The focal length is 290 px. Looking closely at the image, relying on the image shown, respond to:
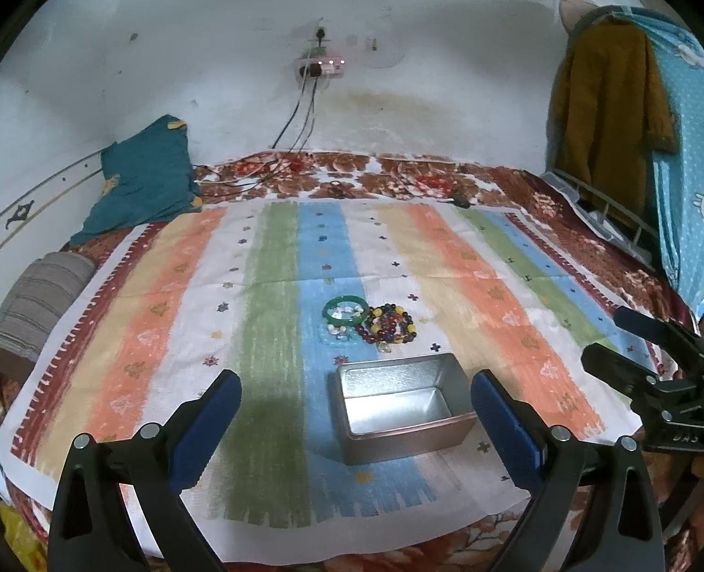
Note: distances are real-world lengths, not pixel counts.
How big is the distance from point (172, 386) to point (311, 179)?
0.823m

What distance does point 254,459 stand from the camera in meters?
0.251

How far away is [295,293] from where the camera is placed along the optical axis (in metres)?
0.489

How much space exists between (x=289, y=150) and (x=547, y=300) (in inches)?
40.25

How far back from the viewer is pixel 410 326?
440mm

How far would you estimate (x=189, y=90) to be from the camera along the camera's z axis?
787mm

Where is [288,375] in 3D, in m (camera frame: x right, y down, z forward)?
(-0.082, 0.116, 0.350)

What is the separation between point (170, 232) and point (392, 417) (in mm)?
701

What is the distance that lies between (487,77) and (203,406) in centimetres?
139.6

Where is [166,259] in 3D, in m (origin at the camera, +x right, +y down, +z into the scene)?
(-0.421, -0.062, 0.547)

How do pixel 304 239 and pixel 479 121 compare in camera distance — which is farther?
pixel 479 121

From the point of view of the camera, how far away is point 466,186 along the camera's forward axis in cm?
99.4

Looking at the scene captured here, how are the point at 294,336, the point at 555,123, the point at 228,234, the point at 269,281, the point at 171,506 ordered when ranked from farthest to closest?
the point at 555,123 → the point at 228,234 → the point at 269,281 → the point at 294,336 → the point at 171,506

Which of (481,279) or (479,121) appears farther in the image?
(479,121)

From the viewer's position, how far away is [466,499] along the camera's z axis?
0.204 meters

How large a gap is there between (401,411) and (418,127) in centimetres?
109.6

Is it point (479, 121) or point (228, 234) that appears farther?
point (479, 121)

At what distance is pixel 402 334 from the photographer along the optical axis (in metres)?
0.427

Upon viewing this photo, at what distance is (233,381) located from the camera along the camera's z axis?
10.3 cm

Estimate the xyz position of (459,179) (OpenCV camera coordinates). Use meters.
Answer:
(0.425, -0.424, 1.019)

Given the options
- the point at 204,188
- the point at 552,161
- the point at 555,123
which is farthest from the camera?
the point at 552,161

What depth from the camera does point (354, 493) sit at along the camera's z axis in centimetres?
22.3

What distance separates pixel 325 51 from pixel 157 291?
974mm
